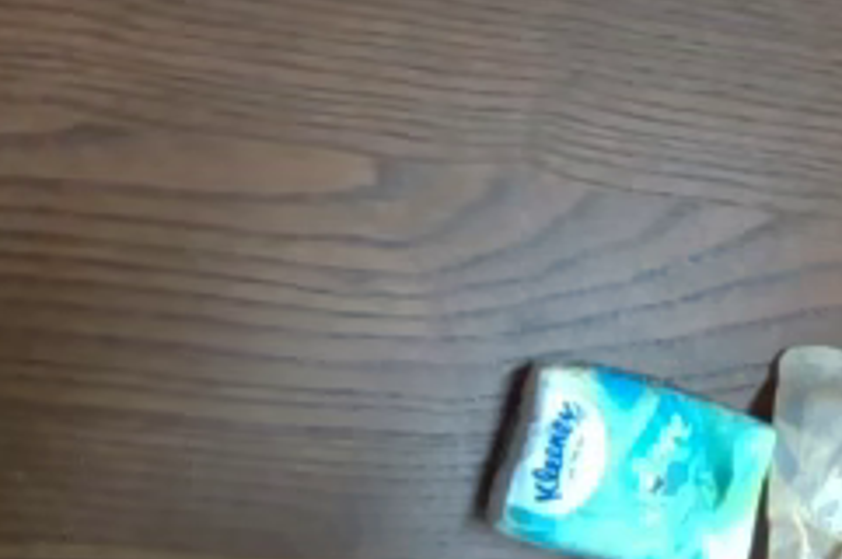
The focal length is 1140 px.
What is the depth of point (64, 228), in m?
0.32
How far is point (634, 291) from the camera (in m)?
0.36
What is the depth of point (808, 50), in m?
0.37
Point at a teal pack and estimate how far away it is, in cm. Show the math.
Pixel: (641, 462)
Opposite edges: (516, 442), (756, 505)
Apparent size = sqrt((756 - 516)^2 + (505 - 442)^2) = 248 px
Real size: about 7.4 cm
Depth = focal length * real size / apparent size = 1140 * 7.4 / 248 = 34.0 cm
